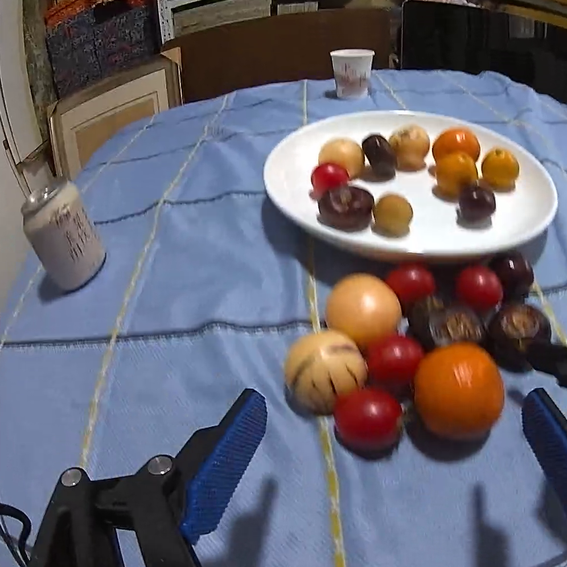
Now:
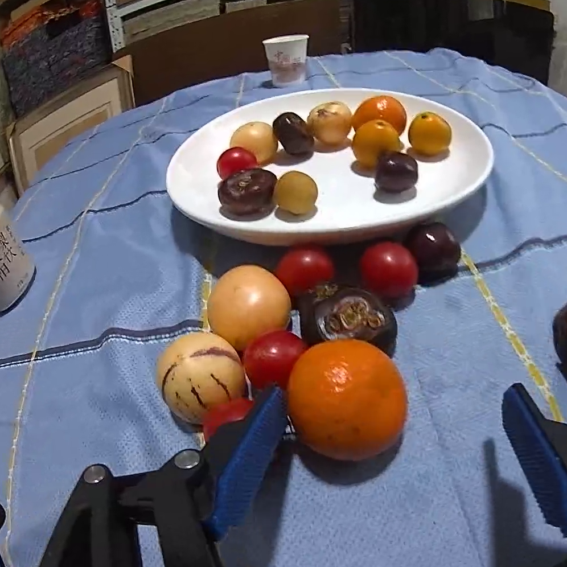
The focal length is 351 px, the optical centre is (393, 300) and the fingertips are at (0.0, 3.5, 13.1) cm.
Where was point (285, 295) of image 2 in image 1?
[398, 304]
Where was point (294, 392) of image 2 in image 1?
[421, 385]
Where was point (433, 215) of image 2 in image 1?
[514, 247]
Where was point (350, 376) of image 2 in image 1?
[471, 374]
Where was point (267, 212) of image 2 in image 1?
[364, 227]
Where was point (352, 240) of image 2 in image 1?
[448, 262]
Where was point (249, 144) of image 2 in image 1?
[340, 160]
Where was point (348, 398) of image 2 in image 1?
[472, 389]
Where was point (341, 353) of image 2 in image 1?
[462, 355]
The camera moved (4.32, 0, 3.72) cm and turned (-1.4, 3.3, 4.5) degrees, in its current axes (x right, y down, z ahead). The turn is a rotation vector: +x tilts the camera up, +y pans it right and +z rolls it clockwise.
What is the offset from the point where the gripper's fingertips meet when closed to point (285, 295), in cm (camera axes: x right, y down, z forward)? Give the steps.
Match in image 1: (398, 304)
Lens distortion: small
Corrected for the turn = (398, 304) rotated by (1.4, -3.3, -4.5) degrees = (378, 296)
Shift in x = 378 - 285 = 93 px
Pixels from centre = 378 - 393 = -15 px
Depth = (focal length * move right - pixels from centre * move ahead) / shift = (351 * 4.32 - (-15) * 3.72) / 93 = (1516.32 - (-55.8)) / 93 = 1572.12 / 93 = 16.9 cm
Right of the camera: about -5.4 cm
Down from the camera: about -0.3 cm
From the fingertips = (right, down, depth) - fingertips = (-5.4, -0.3, 16.9) - (0.0, 3.5, 13.1) = (-5.4, -3.8, 3.8) cm
Would the fingertips close on that exact spot? no
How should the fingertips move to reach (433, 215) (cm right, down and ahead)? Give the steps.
Match in image 1: (514, 247)
Lens distortion: too large to triangulate
Depth by eye: about 18.9 cm
Right of the camera = (x - centre x) * depth / focal length = (433 - 393) * 18.9 / 351 = 2.2 cm
Down from the camera = (y - centre y) * depth / focal length = (215 - 300) * 18.9 / 351 = -4.6 cm
From the fingertips = (right, down, depth) - fingertips = (2.2, -4.6, 18.9) - (0.0, 3.5, 13.1) = (2.2, -8.1, 5.8) cm
Would the fingertips close on that exact spot? no
